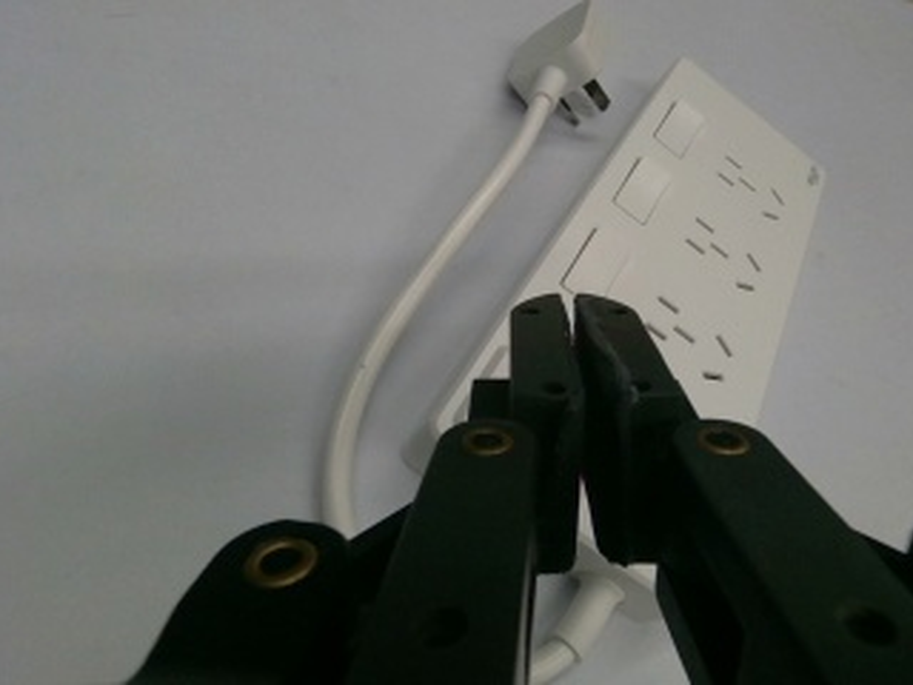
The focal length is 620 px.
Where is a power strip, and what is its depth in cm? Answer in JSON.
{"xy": [683, 235], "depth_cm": 21.9}
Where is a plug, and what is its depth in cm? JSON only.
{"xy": [557, 64], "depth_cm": 22.8}
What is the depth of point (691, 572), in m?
0.072
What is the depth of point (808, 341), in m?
0.260
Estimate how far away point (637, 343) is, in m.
0.091
